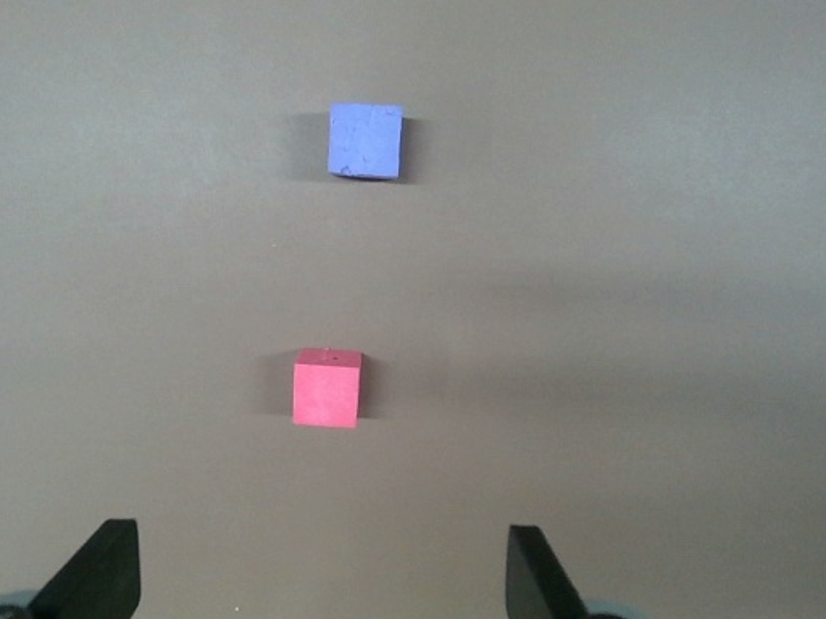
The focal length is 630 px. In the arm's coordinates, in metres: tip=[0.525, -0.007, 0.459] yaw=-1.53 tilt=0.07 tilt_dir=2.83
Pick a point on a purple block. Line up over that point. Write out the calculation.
Purple block: pixel (363, 128)
Spot straight below the gripper: (364, 315)
Offset right in the image ≈ 0.003 m
Offset up in the image ≈ 0.171 m
Image right, in the arm's axes = (cos(yaw), sin(yaw)) = (cos(-1.53), sin(-1.53)) = (0.041, -0.999)
Image up, in the arm's axes = (-sin(yaw), cos(yaw)) = (0.999, 0.041)
Move = offset right · image right + offset up · image up = 0.003 · (0.041, -0.999) + 0.171 · (0.999, 0.041) = (0.171, 0.004) m
Target = tip + move = (0.525, -0.007) + (0.171, 0.004) = (0.696, -0.003) m
Distance to move = √(0.171² + 0.004²) = 0.171 m
Lined up before moving (within 0.02 m)? 0.171 ≥ 0.02, so no
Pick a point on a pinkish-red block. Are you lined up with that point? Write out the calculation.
Pinkish-red block: pixel (328, 374)
Spot straight below the gripper: (364, 315)
Offset right in the image ≈ -0.033 m
Offset up in the image ≈ -0.047 m
Image right, in the arm's axes = (cos(yaw), sin(yaw)) = (cos(-1.53), sin(-1.53)) = (0.041, -0.999)
Image up, in the arm's axes = (-sin(yaw), cos(yaw)) = (0.999, 0.041)
Move = offset right · image right + offset up · image up = -0.033 · (0.041, -0.999) + (-0.047) · (0.999, 0.041) = (-0.048, 0.031) m
Target = tip + move = (0.525, -0.007) + (-0.048, 0.031) = (0.477, 0.024) m
Distance to move = √((-0.048)² + 0.031²) = 0.057 m
Lined up (within 0.02 m)? 0.057 ≥ 0.02, so no
